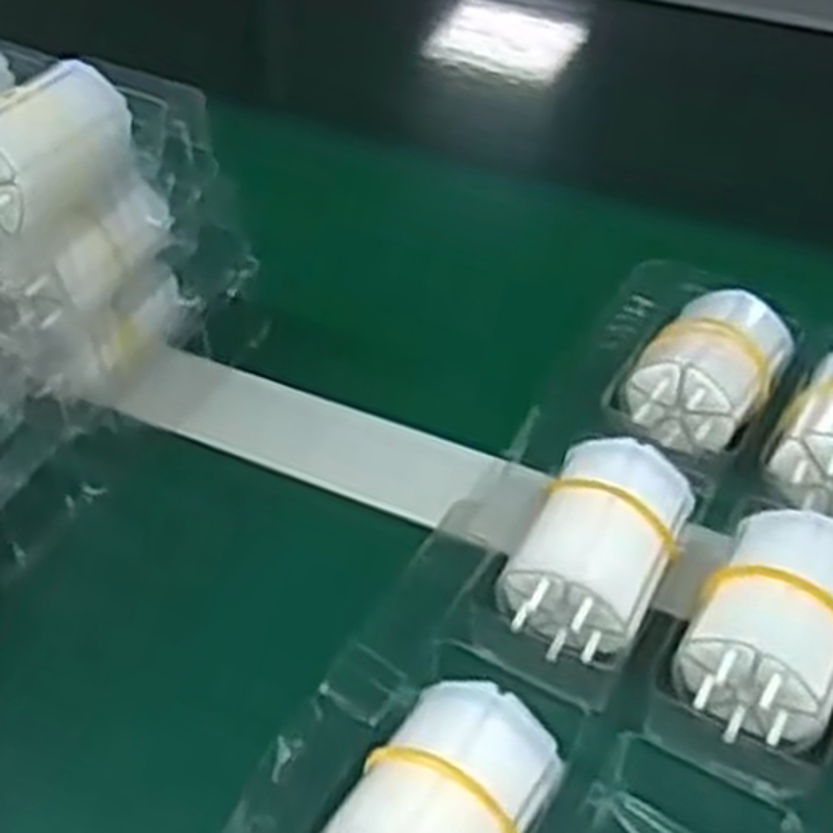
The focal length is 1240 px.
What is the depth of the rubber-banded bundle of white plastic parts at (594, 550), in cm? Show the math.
Edges: (653, 446), (547, 656)
True size ≈ 6.8 cm
Apparent size = √((653 − 547)² + (656 − 446)²) = 235 px
Distance from the camera = focal length × true size ÷ apparent size = 1240 × 6.8 ÷ 235 = 35.9 cm
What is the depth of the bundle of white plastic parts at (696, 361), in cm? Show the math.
Edges: (765, 301), (649, 439)
True size ≈ 6.2 cm
Apparent size = √((765 − 649)² + (439 − 301)²) = 180 px
Distance from the camera = focal length × true size ÷ apparent size = 1240 × 6.2 ÷ 180 = 42.7 cm
